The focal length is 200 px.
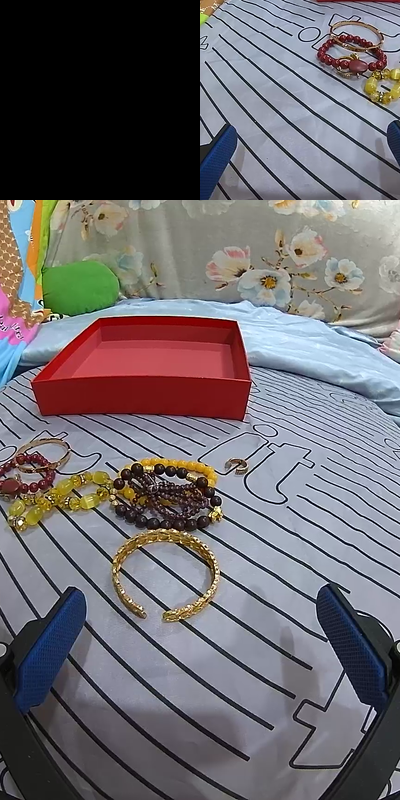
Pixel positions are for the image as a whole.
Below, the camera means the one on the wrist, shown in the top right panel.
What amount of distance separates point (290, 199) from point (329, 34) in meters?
0.17

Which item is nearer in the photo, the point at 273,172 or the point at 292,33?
the point at 273,172

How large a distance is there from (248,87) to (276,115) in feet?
0.14

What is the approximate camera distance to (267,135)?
0.15m

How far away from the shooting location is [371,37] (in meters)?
0.19

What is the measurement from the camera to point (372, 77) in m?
0.16

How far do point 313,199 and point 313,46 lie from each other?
147mm

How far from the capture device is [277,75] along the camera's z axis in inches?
7.11

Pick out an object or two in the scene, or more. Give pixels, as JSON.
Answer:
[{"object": "thin gold bangle", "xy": [356, 35]}, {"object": "red bead bracelet", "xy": [352, 58]}]

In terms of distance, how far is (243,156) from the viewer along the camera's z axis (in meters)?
0.14

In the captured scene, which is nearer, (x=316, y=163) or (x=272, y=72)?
(x=316, y=163)

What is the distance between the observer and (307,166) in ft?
0.42

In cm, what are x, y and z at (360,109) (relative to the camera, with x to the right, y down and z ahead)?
(4.7, 0.9, 14.8)

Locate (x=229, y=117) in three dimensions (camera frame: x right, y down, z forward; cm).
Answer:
(-6.1, 1.7, 16.1)

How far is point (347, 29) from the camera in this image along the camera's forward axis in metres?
0.21

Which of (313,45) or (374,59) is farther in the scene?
(313,45)

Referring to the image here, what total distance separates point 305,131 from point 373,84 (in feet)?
0.22

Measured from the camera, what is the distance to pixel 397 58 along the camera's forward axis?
17.1cm
